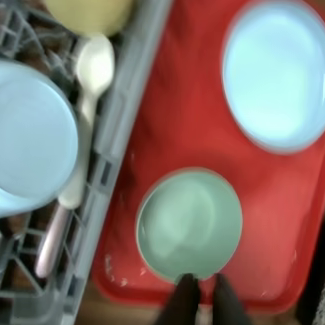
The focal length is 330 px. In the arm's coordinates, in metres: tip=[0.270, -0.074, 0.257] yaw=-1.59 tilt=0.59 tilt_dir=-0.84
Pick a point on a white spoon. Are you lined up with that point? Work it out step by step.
White spoon: pixel (94, 68)
Where the gripper would land: (108, 204)
Gap right in the picture ≈ -0.001 m
Gap up in the picture ≈ 0.116 m
Picture right, in the arm's axes = (cos(yaw), sin(yaw)) = (cos(-1.59), sin(-1.59)) = (-0.019, -1.000)
Picture up, in the arm's axes = (-sin(yaw), cos(yaw)) = (1.000, -0.019)
Move = gap right × picture right + gap up × picture up = -0.001 × (-0.019, -1.000) + 0.116 × (1.000, -0.019) = (0.116, -0.001) m
Goal = tip + move = (0.270, -0.074) + (0.116, -0.001) = (0.386, -0.075) m
Distance to move = √(0.116² + (-0.001)²) = 0.116 m
Lined up (within 0.02 m)? 0.116 ≥ 0.02, so no
